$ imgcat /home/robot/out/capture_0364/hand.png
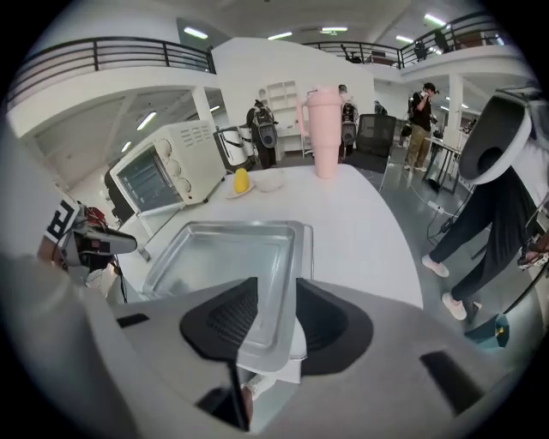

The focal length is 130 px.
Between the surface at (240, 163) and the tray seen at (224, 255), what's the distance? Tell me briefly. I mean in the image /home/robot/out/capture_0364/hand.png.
Approximately 295.3 cm.
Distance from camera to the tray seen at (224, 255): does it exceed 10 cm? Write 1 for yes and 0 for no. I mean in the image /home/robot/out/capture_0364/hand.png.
1
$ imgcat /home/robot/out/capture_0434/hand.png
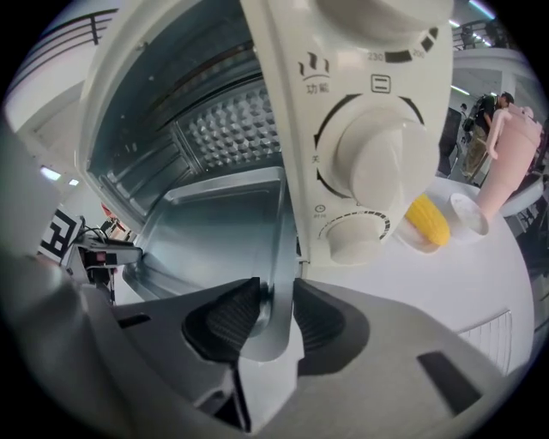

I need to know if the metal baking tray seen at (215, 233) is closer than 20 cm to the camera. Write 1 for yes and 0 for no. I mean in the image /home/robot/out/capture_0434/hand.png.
1
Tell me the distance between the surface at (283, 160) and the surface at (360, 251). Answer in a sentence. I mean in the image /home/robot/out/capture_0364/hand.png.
They're about 329.8 cm apart.
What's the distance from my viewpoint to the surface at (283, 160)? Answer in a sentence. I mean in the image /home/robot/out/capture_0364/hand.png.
The depth is 313.3 cm.
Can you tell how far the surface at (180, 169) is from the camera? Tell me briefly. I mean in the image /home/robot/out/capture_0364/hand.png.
Approximately 31.2 cm.
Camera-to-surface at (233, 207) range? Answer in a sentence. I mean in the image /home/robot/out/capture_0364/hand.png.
It's 36.0 cm away.
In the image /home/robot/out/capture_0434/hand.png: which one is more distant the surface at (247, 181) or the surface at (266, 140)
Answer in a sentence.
The surface at (266, 140) is the farther one.
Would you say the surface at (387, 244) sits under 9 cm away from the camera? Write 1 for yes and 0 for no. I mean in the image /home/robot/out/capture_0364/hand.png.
0
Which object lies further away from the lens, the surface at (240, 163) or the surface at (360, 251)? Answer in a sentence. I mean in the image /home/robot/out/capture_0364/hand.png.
The surface at (240, 163), it's more distant.
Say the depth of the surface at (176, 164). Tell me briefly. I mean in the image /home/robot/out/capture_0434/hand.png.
Roughly 27.9 cm from the viewpoint.
